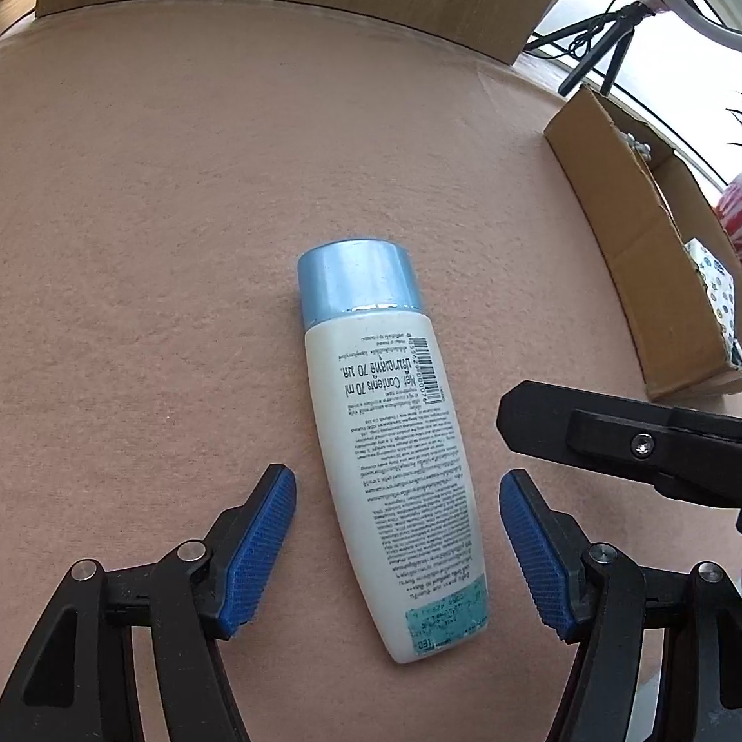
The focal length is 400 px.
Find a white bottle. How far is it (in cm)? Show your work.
Pixel: (380, 388)
Endpoints: (324, 463), (459, 430)
Apparent size = √((459 - 324)² + (463 - 430)²) = 139 px
True size ≈ 4.4 cm
Distance = focal length · true size / apparent size = 400 · 4.4 / 139 = 12.7 cm
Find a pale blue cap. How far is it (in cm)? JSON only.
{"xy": [354, 274], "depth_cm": 12.7}
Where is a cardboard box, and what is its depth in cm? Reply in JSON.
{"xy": [641, 231], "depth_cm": 21.3}
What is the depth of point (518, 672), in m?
0.124
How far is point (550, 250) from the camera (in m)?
0.223
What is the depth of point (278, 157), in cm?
16.8
